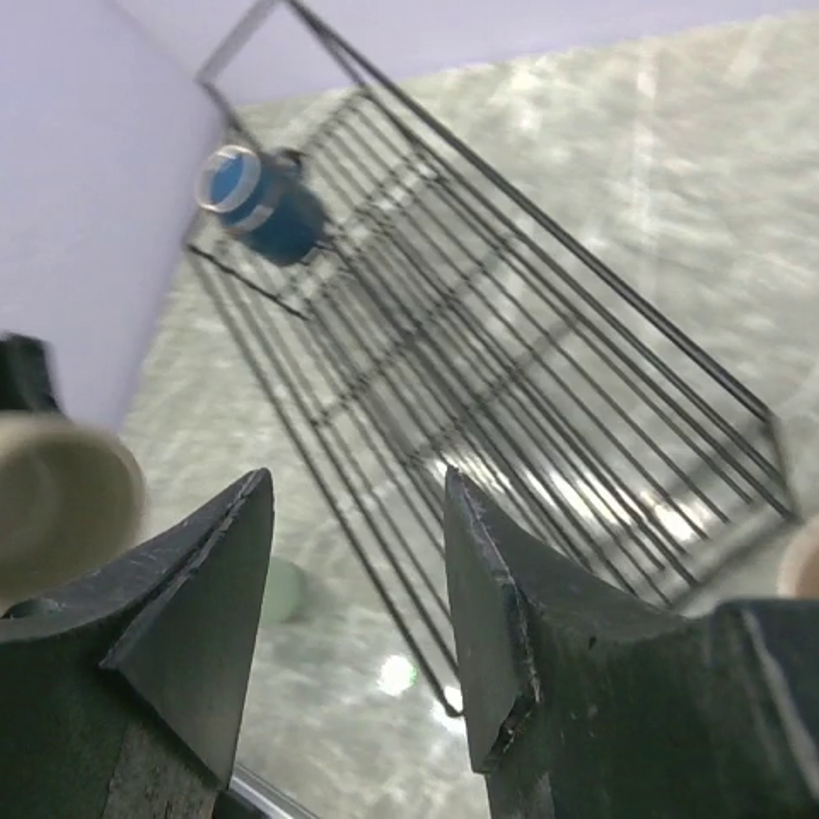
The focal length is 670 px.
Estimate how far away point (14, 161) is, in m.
0.696
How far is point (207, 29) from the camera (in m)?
0.756
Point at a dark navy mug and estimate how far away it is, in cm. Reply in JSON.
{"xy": [253, 191], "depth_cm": 45.7}
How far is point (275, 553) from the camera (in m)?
0.637
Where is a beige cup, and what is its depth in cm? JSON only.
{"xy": [36, 499], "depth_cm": 24.8}
